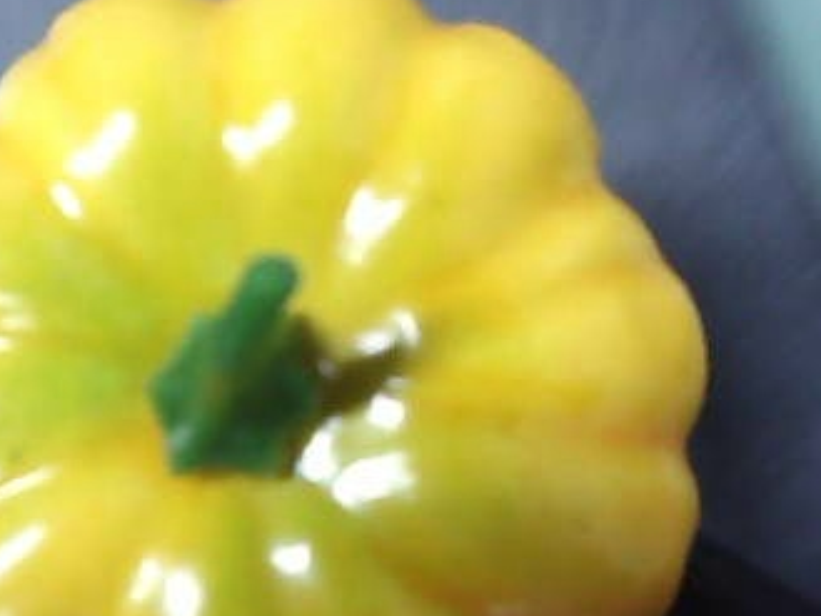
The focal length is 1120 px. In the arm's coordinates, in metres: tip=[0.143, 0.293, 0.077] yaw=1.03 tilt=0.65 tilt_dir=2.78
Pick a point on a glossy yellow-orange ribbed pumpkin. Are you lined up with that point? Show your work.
Glossy yellow-orange ribbed pumpkin: pixel (268, 405)
Going straight down, the gripper lands at: (291, 545)
Offset right in the image ≈ 0.001 m
Offset up in the image ≈ 0.010 m
Image right, in the arm's axes = (cos(yaw), sin(yaw)) = (cos(1.03), sin(1.03)) = (0.515, 0.857)
Image up, in the arm's axes = (-sin(yaw), cos(yaw)) = (-0.857, 0.515)
Move = offset right × image right + offset up × image up = 0.001 × (0.515, 0.857) + 0.010 × (-0.857, 0.515) = (-0.008, 0.006) m
New position = tip + move = (0.143, 0.293) + (-0.008, 0.006) = (0.135, 0.299) m
Distance to move = √((-0.008)² + 0.006²) = 0.010 m
Lined up (within 0.02 m)? 0.010 < 0.02, so yes
